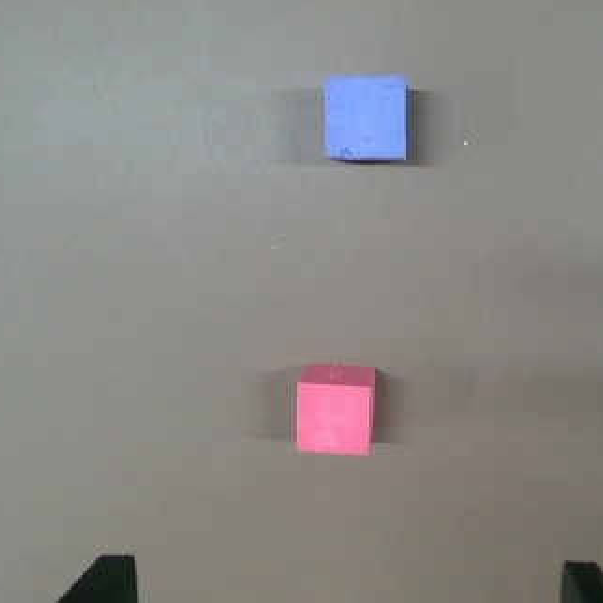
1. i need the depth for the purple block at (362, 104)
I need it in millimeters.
About 537 millimeters.
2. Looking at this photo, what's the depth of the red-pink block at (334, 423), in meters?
About 0.585 meters.
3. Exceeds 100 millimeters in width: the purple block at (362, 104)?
No.
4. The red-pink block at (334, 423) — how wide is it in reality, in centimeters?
About 6.2 centimeters.
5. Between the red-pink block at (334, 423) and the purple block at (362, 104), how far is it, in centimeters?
About 25.0 centimeters.
